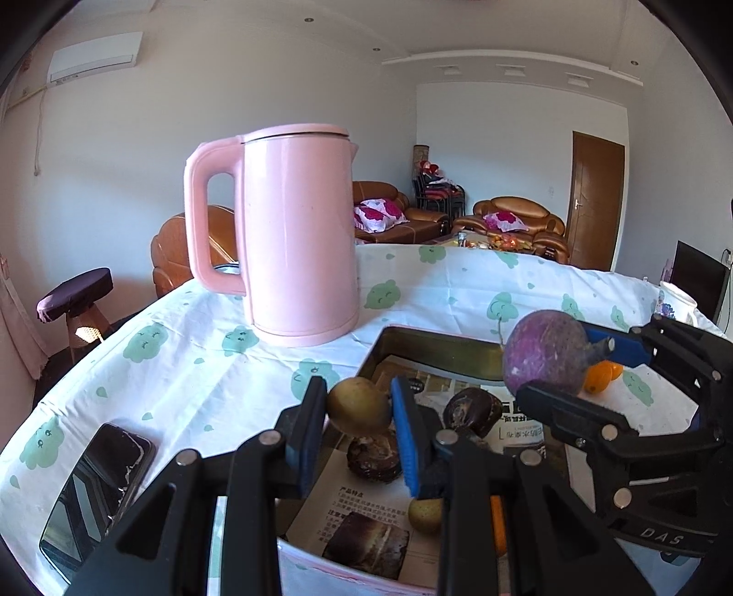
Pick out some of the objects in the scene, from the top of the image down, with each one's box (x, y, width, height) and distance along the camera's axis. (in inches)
pink electric kettle: [184, 124, 175, 223], 11.0 in
brown leather sofa: [353, 181, 96, 63], 118.5 in
brown leather sofa: [452, 196, 117, 68], 115.6 in
brown leather sofa: [151, 205, 87, 93], 52.5 in
dark brown water chestnut: [443, 387, 59, 51], 6.9 in
dark brown water chestnut: [347, 429, 55, 53], 6.0 in

